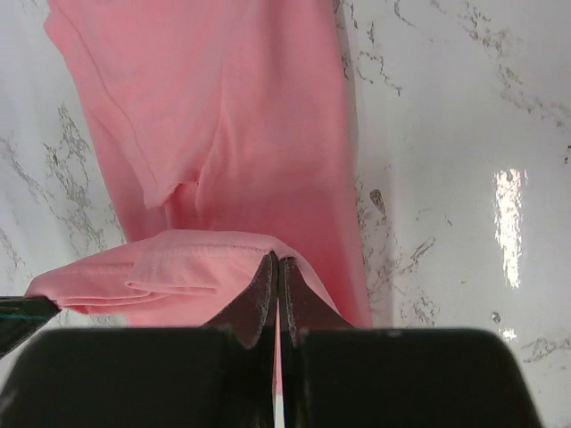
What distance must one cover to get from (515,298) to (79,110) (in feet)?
1.137

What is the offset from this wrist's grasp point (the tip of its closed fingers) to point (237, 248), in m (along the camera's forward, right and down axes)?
(0.016, -0.020, -0.005)

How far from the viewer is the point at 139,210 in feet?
0.923

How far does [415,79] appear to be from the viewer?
0.183m

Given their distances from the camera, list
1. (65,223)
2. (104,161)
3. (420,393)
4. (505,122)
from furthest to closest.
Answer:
(65,223) → (104,161) → (505,122) → (420,393)

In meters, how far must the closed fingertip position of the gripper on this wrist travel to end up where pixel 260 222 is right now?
0.090

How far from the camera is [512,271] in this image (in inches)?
7.42

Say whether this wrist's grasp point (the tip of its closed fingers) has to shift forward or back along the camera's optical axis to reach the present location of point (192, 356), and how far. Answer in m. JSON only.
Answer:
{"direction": "back", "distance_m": 0.117}

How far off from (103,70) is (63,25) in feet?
0.169

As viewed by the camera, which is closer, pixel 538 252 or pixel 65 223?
pixel 538 252

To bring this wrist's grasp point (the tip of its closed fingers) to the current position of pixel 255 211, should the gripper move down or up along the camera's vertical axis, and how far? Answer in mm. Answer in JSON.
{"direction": "up", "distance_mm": 23}

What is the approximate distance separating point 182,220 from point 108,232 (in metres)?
0.105

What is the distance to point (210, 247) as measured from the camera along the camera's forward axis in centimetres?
17.6

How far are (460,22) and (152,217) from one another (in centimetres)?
23.9

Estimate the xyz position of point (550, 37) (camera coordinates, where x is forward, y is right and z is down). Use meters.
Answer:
(0.156, 0.120, -0.080)

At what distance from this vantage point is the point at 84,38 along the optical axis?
0.261 m

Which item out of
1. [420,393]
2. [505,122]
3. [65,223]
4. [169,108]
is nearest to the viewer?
[420,393]

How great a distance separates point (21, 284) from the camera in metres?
0.420

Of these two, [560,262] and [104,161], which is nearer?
[560,262]

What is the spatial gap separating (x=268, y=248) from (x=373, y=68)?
11.6cm

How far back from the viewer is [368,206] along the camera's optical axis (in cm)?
21.2

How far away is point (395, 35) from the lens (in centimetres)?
18.1

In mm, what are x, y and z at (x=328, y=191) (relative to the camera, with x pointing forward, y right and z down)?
(214, 28, -14)

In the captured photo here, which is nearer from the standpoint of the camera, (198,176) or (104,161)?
(198,176)

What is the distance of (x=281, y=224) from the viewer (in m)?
0.232

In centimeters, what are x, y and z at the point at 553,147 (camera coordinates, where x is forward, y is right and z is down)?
(16.6, 13.0, -3.2)

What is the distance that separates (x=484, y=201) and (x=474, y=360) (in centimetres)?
17.9
